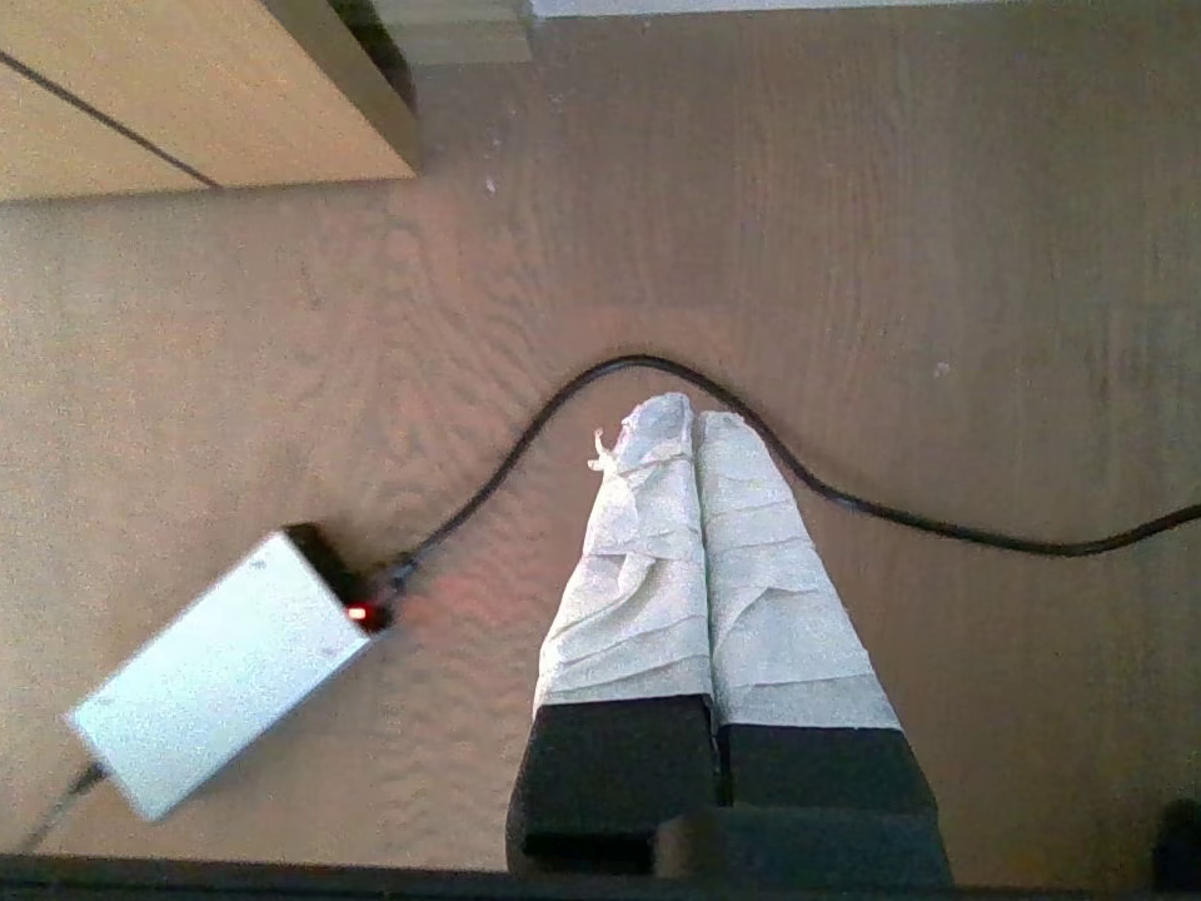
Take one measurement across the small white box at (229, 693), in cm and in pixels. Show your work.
Physical size ≈ 9.9 cm
Endpoints: (173, 624), (261, 732)
Size in pixels = sqrt((261 - 173)^2 + (732 - 624)^2) = 139 px
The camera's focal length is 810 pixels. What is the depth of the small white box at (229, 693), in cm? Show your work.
Depth = focal length * physical size / size in pixels = 810 * 9.9 / 139 = 57.7 cm
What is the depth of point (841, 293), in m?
0.587
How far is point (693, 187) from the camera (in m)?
0.599
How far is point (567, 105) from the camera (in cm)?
60.8
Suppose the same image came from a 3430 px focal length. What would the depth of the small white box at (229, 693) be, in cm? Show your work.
Depth = focal length * physical size / size in pixels = 3430 * 9.9 / 139 = 244.3 cm
